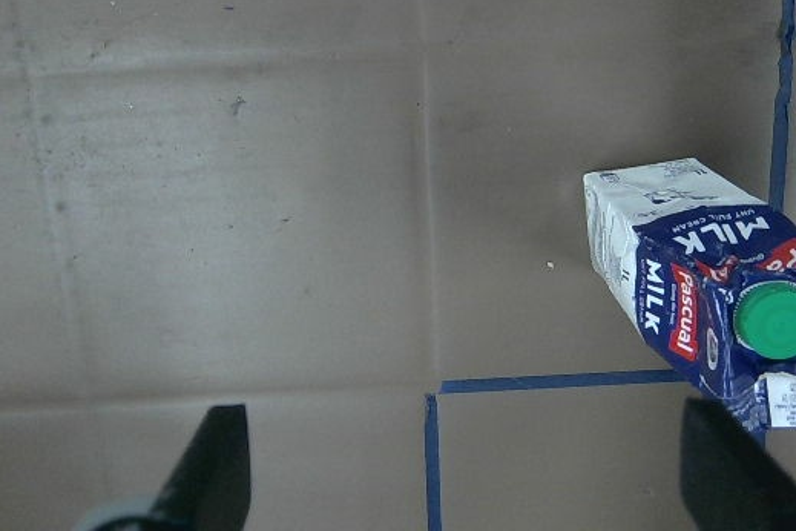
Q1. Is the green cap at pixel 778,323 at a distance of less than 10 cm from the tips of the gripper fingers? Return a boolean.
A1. False

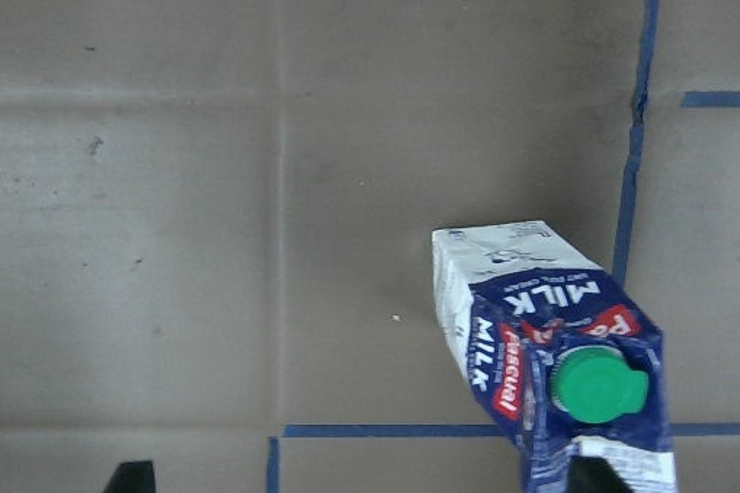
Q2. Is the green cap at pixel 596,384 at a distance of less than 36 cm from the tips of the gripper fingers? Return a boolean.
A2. True

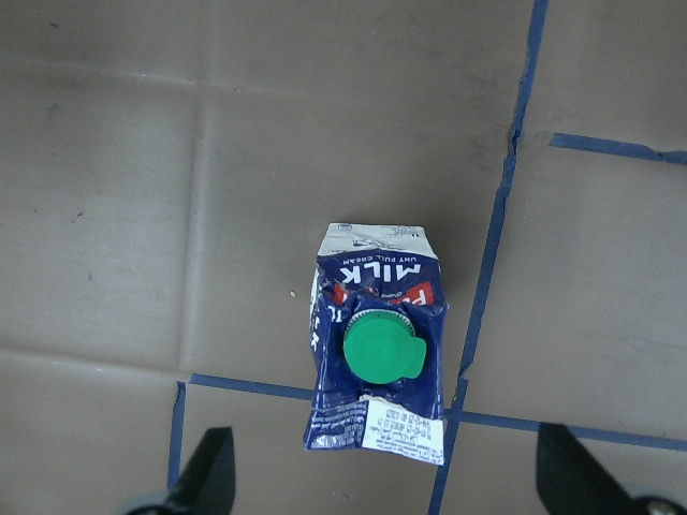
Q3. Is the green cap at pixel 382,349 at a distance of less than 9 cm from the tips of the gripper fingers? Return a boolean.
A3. True

